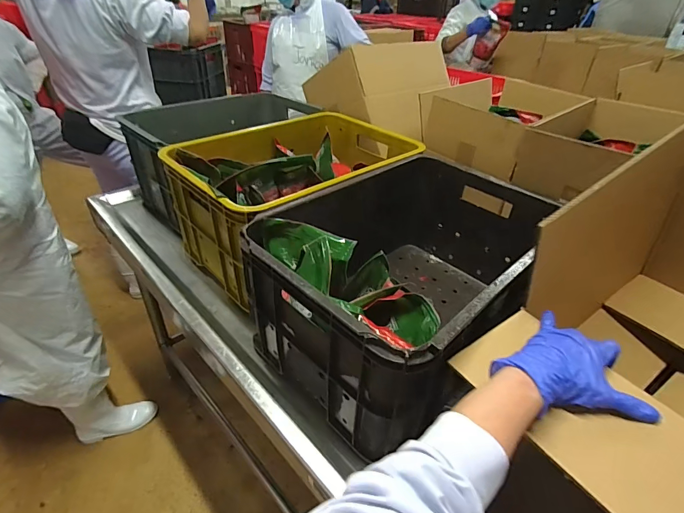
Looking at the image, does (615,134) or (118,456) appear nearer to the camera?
(615,134)

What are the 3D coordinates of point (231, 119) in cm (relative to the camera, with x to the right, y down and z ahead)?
(-36.4, -45.4, 125.2)

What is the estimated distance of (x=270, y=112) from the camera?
4.225 feet

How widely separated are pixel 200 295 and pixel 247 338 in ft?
0.53

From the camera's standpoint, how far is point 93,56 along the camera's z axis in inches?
46.80

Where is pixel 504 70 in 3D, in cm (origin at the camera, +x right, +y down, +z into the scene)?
(93.0, -106.7, 216.7)

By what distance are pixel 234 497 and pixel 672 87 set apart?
89.34 inches

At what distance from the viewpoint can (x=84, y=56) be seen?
1.18 meters

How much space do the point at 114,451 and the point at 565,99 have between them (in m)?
1.89

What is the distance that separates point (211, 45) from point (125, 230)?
42.14 inches

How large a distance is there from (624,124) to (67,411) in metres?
1.91

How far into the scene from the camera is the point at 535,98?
1141 millimetres

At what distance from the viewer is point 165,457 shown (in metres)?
1.34

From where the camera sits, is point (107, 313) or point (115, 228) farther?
point (107, 313)

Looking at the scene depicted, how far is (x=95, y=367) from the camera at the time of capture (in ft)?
3.99

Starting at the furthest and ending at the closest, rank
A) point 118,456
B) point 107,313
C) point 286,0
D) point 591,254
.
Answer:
point 107,313 → point 286,0 → point 118,456 → point 591,254

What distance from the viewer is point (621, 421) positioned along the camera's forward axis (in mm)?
372

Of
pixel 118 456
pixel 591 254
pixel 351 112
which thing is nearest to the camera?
pixel 591 254

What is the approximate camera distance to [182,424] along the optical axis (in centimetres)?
149.1

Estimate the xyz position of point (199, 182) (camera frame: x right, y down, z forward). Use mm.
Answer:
(-255, -132, 680)

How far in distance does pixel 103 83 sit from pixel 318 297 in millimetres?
1245

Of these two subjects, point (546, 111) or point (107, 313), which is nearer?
point (546, 111)

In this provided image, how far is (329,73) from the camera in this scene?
108.4cm
